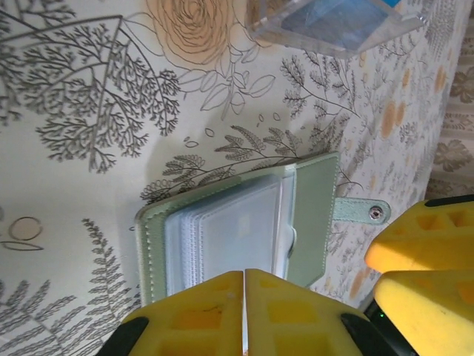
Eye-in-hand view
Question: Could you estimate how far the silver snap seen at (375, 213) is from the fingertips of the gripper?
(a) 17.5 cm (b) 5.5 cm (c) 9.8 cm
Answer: a

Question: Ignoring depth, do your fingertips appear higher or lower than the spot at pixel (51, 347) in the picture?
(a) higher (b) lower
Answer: a

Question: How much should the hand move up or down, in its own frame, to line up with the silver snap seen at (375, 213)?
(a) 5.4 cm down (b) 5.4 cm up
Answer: a

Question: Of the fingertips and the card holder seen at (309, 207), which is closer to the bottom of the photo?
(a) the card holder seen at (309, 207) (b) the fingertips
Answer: b

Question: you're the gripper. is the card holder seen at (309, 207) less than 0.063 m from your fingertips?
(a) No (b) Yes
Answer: a

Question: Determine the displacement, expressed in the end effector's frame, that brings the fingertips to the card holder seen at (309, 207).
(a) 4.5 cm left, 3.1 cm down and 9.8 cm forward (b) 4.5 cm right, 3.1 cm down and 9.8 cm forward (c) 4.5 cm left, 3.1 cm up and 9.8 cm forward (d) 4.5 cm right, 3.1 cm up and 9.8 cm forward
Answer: b

